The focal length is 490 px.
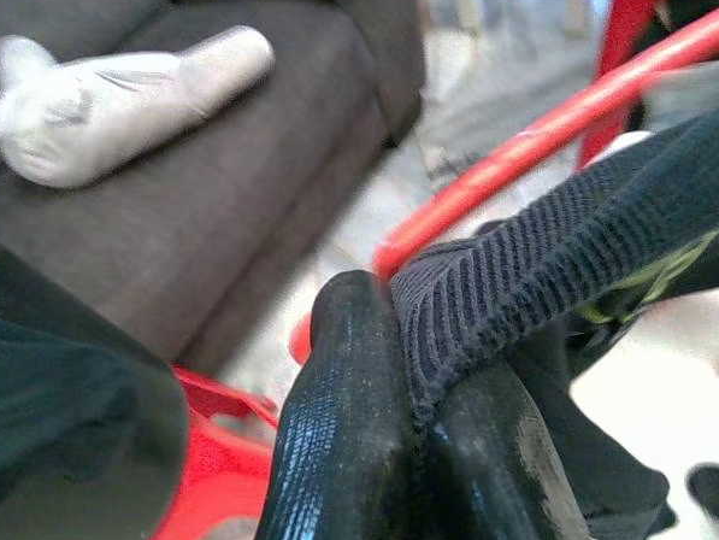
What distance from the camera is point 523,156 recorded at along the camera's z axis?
0.11m

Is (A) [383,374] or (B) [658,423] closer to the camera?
(A) [383,374]

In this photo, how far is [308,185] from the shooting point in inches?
34.85

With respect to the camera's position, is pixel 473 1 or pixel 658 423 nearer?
pixel 658 423

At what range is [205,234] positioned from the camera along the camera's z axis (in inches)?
28.46

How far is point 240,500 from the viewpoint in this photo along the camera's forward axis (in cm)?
52.0

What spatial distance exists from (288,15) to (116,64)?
0.30 metres

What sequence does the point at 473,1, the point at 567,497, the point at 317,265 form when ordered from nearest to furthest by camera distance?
1. the point at 567,497
2. the point at 317,265
3. the point at 473,1

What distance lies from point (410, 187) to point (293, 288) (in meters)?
0.33

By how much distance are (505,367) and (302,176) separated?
2.675 ft

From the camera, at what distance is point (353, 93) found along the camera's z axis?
88.6cm

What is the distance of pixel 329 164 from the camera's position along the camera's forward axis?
2.999 ft

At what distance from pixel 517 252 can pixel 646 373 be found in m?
0.79

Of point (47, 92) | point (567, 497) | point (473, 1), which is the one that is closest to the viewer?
point (567, 497)

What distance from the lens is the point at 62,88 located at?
0.64 meters

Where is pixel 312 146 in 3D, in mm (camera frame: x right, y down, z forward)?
(-82, -215, 843)

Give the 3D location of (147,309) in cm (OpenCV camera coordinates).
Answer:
(-30.0, 5.5, 68.4)

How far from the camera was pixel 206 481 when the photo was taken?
0.47 meters

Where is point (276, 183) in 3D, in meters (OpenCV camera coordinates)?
(-0.138, -0.143, 0.802)

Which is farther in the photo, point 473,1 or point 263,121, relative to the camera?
point 473,1

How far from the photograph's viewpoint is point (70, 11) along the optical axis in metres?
0.89

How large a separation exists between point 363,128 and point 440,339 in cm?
94.5

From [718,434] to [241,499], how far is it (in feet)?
2.02
